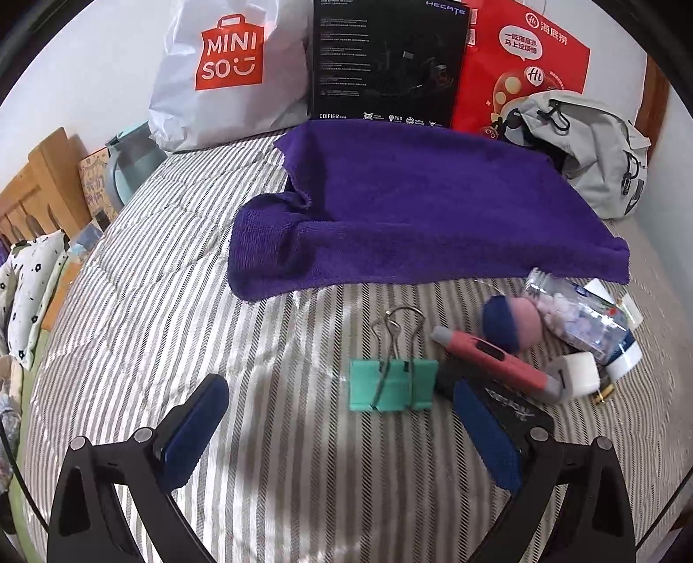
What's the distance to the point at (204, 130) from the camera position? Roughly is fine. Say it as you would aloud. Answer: two hundred ninety-three millimetres
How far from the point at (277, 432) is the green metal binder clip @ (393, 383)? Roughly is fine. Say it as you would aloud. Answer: sixty-one millimetres
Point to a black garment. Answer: not in view
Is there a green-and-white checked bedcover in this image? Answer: no
